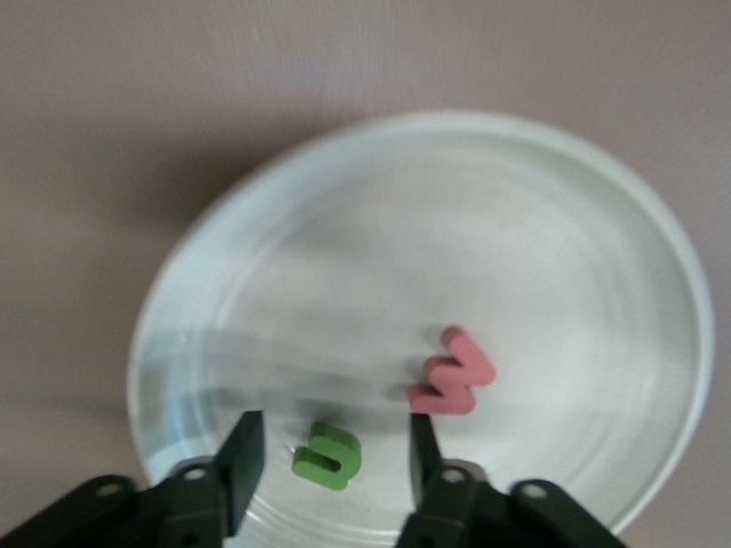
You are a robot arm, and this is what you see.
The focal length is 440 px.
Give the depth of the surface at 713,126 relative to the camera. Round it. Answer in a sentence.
Its depth is about 15 centimeters.
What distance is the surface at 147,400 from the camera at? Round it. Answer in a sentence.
The camera is 15 centimeters from the surface at 147,400.
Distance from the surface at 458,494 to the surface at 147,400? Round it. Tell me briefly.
10 centimeters
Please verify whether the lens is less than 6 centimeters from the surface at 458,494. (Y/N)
N.
